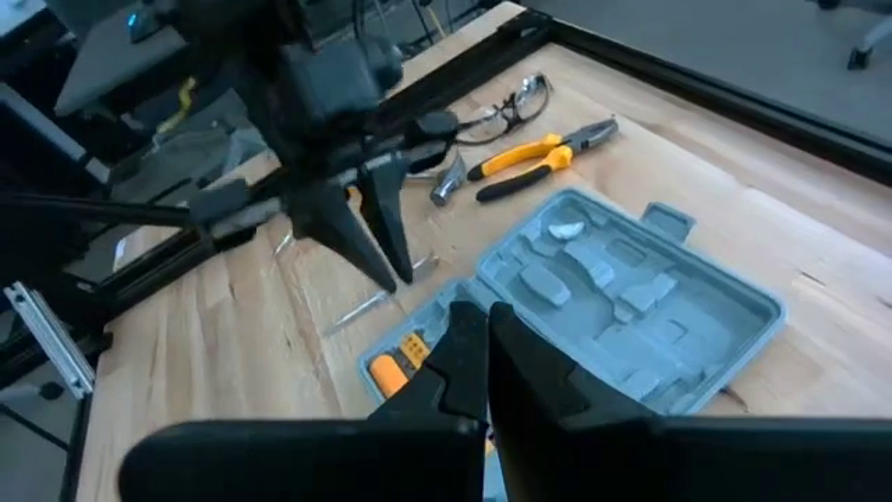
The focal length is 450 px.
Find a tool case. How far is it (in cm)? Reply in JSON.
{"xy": [658, 320], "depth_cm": 32.4}
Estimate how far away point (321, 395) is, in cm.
40.0
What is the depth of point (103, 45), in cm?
95.0
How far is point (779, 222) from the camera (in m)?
0.348
